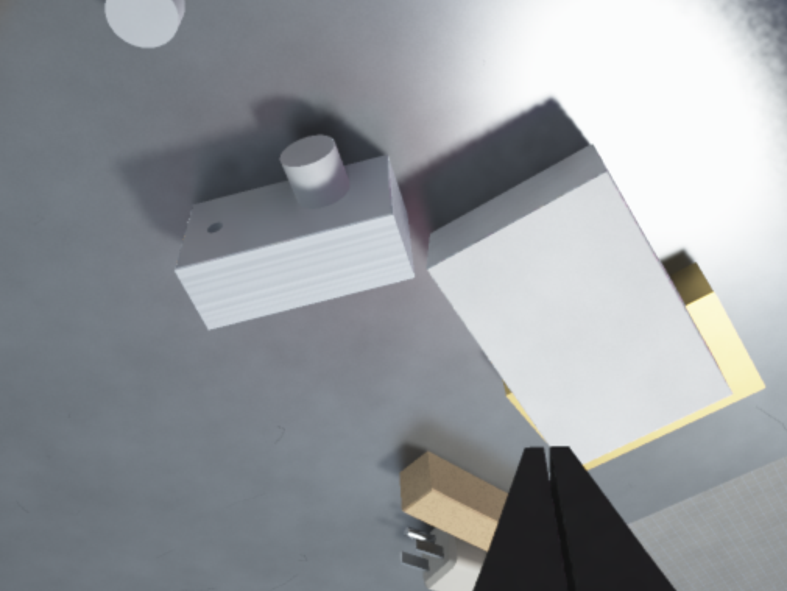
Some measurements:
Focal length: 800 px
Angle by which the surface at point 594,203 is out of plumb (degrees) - 76 deg
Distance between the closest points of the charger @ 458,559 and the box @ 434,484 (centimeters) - 0.6 centimeters
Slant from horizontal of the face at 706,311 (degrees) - 0 deg
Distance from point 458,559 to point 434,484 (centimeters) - 5.4 centimeters
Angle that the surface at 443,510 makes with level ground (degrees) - 0 deg
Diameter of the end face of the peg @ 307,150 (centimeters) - 1.9 centimeters
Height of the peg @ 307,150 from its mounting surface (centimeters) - 1.7 centimeters
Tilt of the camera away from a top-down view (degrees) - 40 deg
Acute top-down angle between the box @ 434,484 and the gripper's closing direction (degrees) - 48 deg
